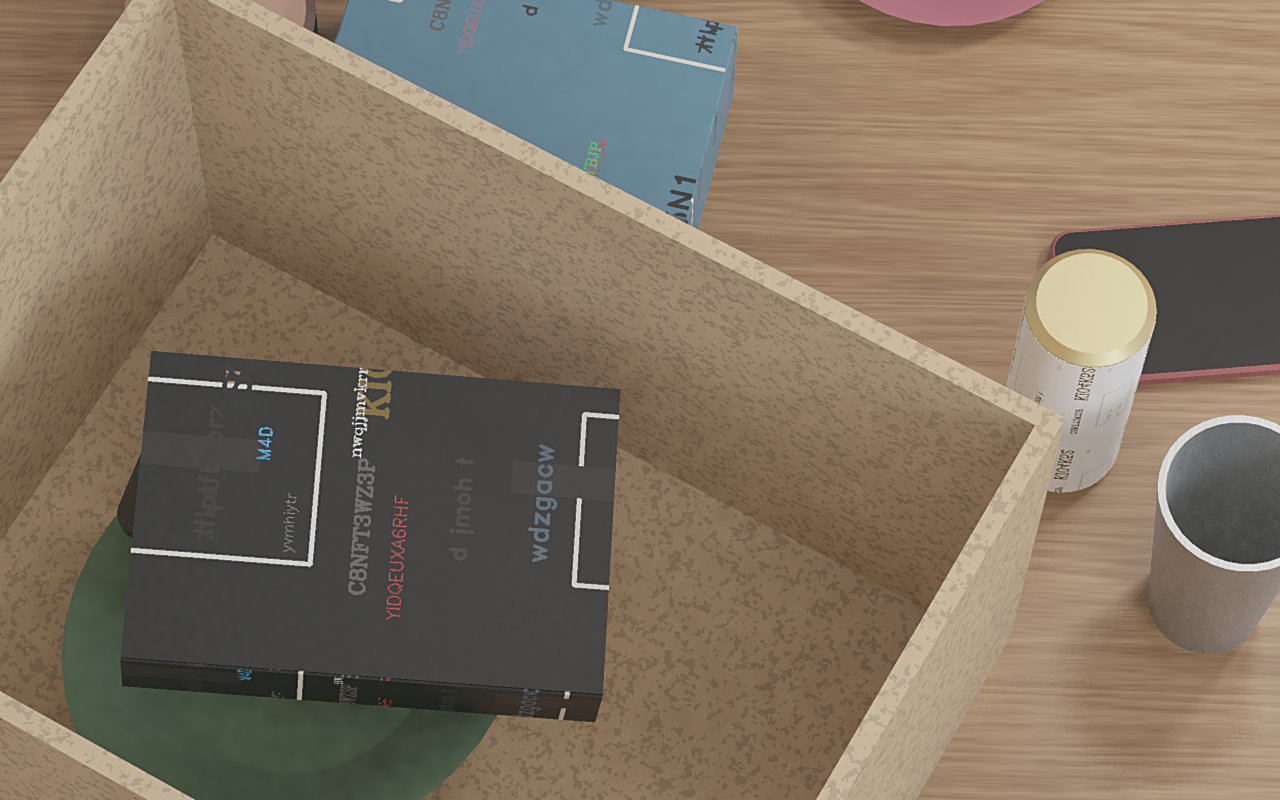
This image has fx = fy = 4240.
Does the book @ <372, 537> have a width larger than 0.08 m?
yes
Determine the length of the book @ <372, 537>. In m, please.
Roughly 0.2 m at its longest.
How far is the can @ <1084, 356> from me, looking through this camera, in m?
1.7 m from the camera.
